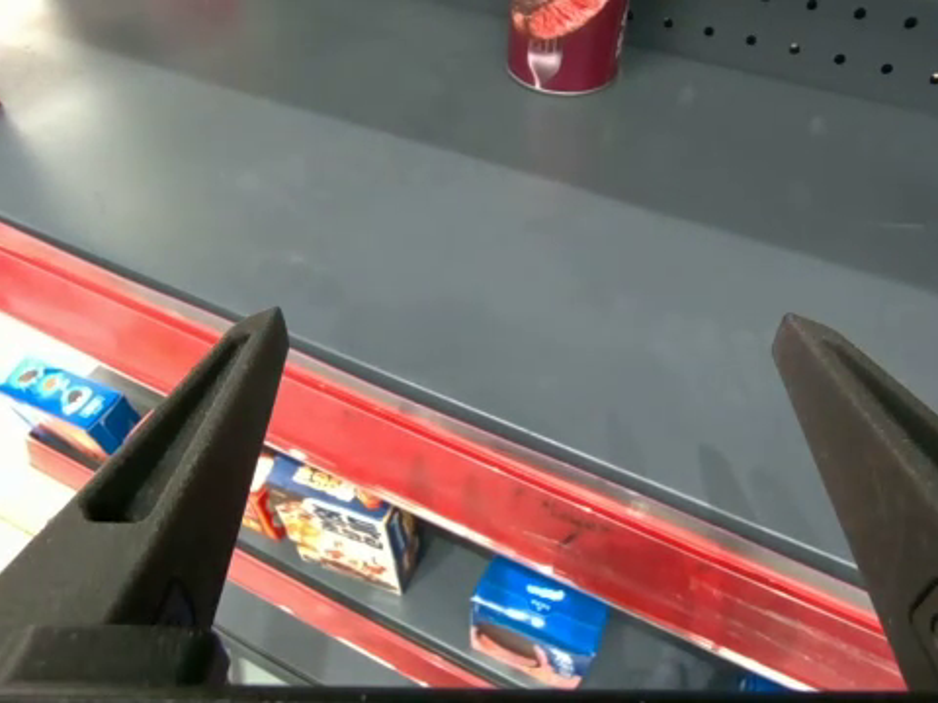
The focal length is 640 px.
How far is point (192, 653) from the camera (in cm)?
6.2
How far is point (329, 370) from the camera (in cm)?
26.2
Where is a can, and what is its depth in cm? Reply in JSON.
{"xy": [563, 30], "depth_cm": 34.6}
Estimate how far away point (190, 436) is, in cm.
9.1
